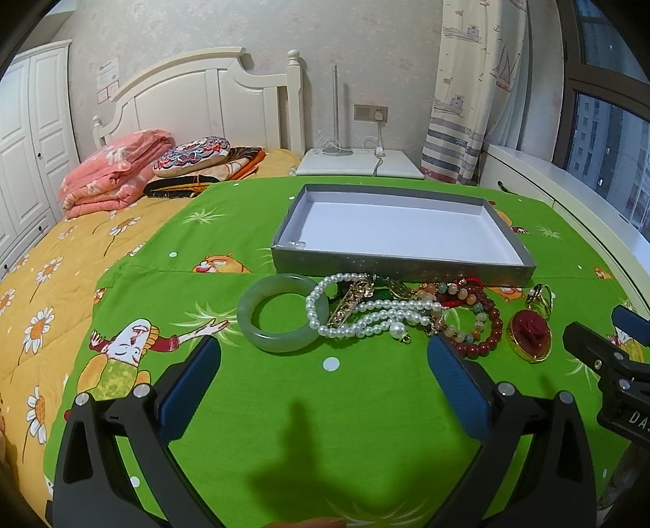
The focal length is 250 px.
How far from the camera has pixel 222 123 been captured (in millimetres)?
1141

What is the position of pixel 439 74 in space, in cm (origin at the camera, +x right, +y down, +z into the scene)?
(50.6, -84.3, 76.6)

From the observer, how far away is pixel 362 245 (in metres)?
0.291

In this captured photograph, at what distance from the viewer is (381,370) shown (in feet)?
0.571

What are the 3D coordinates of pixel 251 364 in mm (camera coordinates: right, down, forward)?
(-57, 76, 180)

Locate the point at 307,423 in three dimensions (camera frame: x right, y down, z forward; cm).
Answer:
(-1.1, 10.5, 14.5)

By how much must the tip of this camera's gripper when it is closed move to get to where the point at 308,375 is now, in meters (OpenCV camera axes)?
(-0.012, 0.046, 0.043)

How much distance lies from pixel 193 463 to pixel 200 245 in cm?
26.0

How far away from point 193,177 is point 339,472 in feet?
3.347

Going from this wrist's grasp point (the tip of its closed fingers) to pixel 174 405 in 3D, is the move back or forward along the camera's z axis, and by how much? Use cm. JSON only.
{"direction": "back", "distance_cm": 6.7}

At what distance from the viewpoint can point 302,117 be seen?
1.131m

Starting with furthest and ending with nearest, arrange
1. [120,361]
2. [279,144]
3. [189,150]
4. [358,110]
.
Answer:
[279,144] > [358,110] > [189,150] > [120,361]

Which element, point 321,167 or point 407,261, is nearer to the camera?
point 407,261

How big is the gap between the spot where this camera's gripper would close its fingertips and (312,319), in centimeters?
5.2

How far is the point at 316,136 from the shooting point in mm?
1221

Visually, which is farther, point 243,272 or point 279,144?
point 279,144

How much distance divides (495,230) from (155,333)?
0.442m

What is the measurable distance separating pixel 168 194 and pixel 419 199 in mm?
1001

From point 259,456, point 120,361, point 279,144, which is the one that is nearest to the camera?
point 259,456

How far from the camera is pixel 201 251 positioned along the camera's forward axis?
0.293 metres

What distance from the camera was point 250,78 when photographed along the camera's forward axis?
3.201 ft

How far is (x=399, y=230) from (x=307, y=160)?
90.8 cm

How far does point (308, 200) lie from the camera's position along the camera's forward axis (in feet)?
1.185

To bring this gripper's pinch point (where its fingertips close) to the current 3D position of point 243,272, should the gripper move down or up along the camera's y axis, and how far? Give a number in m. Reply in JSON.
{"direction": "up", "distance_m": 0.029}

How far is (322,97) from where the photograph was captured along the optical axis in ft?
3.547

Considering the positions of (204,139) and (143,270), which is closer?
(143,270)

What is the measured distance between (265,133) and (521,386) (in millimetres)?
1408
